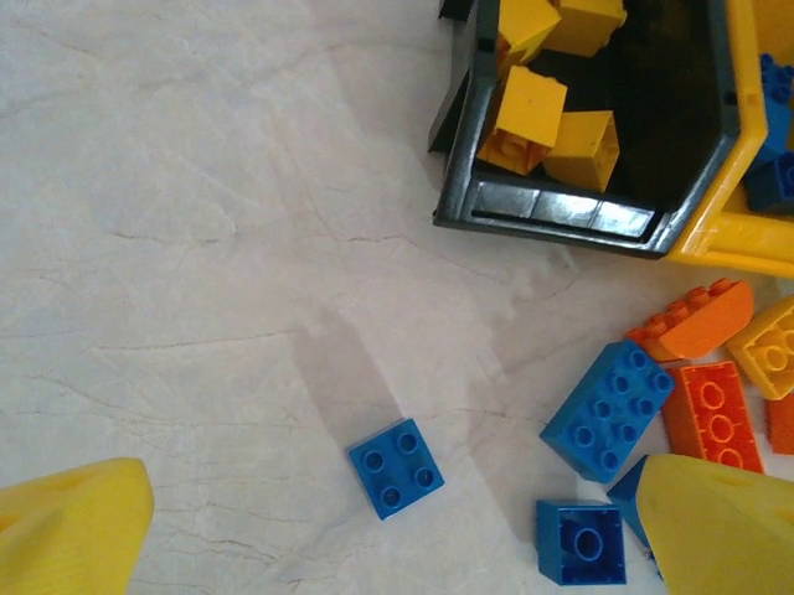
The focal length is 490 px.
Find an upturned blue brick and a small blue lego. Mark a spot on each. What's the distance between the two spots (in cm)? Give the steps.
Upturned blue brick: pixel (579, 539), depth ≈ 21.3 cm
Small blue lego: pixel (397, 466), depth ≈ 21.4 cm
Offset across the image ≈ 8.7 cm
Depth offset = 21.4 - 21.3 = 0.1 cm
Straight-line distance = √(offset across the image² + depth offset²) = √(8.7² + 0.1²) = 8.7 cm
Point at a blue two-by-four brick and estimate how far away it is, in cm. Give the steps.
Location: (609, 410)
Opposite edges: (571, 465), (651, 358)
Size in the image = √((651 - 571)² + (465 - 358)²) = 134 px
Physical size ≈ 6.5 cm
Depth = focal length · physical size / size in the image = 490 · 6.5 / 134 = 23.8 cm
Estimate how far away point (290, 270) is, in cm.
23.7
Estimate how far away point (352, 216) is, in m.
0.250
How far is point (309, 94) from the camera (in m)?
0.262
